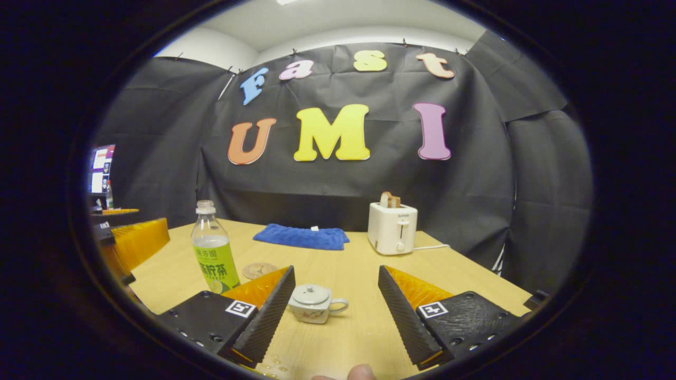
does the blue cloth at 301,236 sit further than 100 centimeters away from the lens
No
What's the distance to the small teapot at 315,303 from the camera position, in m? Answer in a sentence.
The small teapot at 315,303 is at a depth of 0.195 meters.
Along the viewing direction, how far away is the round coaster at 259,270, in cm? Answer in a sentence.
The round coaster at 259,270 is at a depth of 37.0 centimeters.
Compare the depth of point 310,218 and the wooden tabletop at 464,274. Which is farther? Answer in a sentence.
Between point 310,218 and the wooden tabletop at 464,274, the one lying at greater depth is point 310,218.
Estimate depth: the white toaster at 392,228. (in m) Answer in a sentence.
Relative to the camera, the white toaster at 392,228 sits at a depth of 0.500 meters.
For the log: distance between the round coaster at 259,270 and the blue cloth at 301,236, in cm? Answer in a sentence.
The round coaster at 259,270 and the blue cloth at 301,236 are 29.9 centimeters apart.
